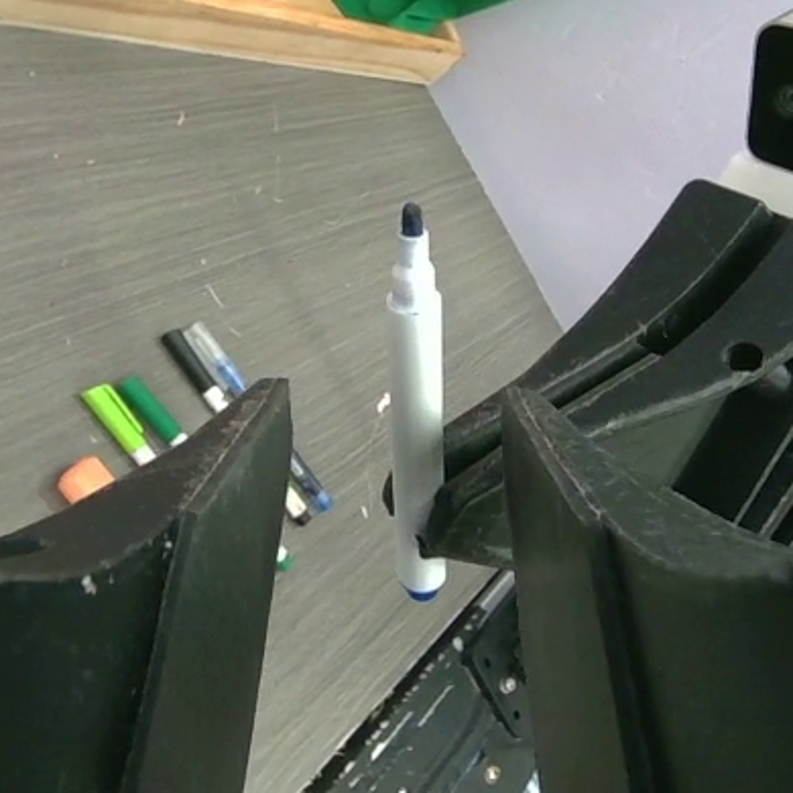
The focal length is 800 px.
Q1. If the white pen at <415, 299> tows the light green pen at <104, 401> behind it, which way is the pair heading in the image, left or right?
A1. right

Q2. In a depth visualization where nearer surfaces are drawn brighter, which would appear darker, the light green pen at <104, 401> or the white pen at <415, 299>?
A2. the light green pen

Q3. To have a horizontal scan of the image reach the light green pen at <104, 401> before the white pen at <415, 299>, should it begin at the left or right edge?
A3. left

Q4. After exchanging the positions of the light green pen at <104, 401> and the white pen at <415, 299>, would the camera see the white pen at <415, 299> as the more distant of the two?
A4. yes

